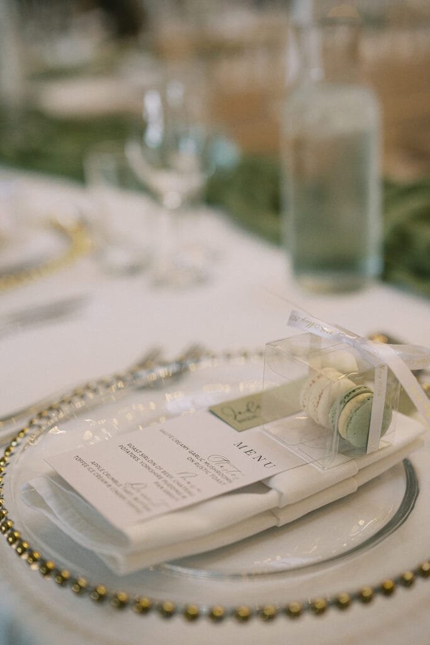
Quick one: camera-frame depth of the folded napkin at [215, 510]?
Its depth is about 596 millimeters.

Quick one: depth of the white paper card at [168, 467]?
Its depth is about 630 millimeters.

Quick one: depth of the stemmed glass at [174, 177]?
Its depth is about 1154 millimeters.

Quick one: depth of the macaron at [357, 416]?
Its depth is about 631 millimeters.

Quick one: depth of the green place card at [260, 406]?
Its depth is about 679 millimeters.

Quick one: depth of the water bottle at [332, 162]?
Its depth is about 1013 millimeters.

